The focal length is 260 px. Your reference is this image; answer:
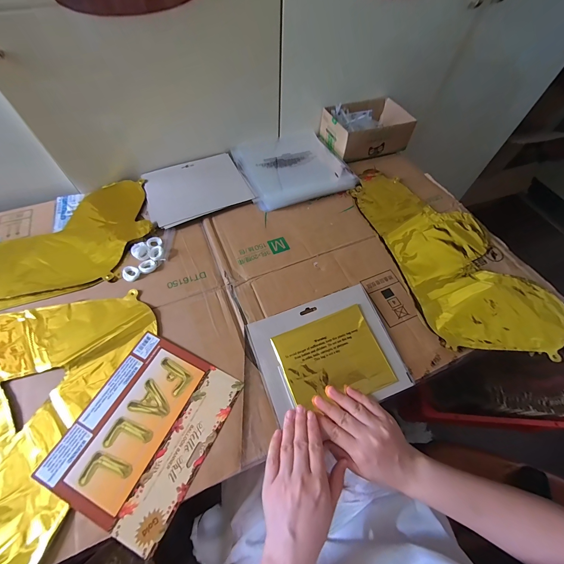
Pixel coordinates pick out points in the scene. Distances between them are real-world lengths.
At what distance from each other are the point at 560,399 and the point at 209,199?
91.9 centimetres

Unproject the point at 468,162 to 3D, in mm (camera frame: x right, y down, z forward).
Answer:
(768, -491, 1073)

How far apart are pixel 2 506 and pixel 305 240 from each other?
517mm

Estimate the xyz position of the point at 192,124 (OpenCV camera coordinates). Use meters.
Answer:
(-0.237, -0.420, 0.695)

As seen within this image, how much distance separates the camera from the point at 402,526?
0.38 m

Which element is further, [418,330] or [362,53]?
[362,53]

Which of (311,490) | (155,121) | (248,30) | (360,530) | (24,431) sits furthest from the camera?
(155,121)

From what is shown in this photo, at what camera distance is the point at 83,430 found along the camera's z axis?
0.32m

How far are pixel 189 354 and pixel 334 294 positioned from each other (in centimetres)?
24.0

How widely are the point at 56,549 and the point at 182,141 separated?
0.79m

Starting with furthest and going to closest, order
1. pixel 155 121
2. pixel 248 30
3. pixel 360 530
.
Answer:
1. pixel 155 121
2. pixel 248 30
3. pixel 360 530

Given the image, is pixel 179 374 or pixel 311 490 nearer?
pixel 311 490

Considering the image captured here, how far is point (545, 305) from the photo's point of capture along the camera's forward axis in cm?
44.6

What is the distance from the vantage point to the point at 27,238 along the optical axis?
0.48 meters

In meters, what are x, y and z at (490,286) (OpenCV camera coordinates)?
(0.364, 0.008, 0.456)

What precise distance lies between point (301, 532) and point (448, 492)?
0.19 meters

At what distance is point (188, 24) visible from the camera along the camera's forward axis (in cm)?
57.3

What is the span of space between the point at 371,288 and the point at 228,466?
329 millimetres

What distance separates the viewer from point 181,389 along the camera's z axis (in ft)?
1.15

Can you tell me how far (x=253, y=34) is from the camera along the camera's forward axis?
0.59 meters

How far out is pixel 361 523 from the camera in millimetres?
364

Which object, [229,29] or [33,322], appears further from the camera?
[229,29]

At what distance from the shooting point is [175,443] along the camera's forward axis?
321mm
